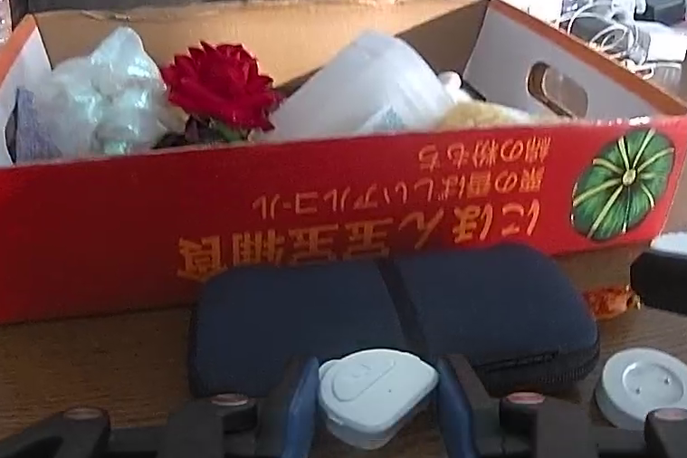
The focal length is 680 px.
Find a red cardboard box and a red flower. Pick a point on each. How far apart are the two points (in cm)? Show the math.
Red cardboard box: at (312, 216), depth ≈ 25.5 cm
Red flower: at (222, 85), depth ≈ 29.8 cm
Gap in the image plane ≈ 7.4 cm
Depth gap = 29.8 - 25.5 = 4.3 cm
Straight-line distance = sqrt(gap in the image plane^2 + depth gap^2) = sqrt(7.4^2 + 4.3^2) = 8.6 cm
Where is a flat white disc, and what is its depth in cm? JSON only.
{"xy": [652, 388], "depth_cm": 22.3}
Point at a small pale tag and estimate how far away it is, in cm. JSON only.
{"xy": [380, 397], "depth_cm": 13.1}
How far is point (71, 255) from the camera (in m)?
0.232
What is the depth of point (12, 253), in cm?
22.3
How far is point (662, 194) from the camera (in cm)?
31.5
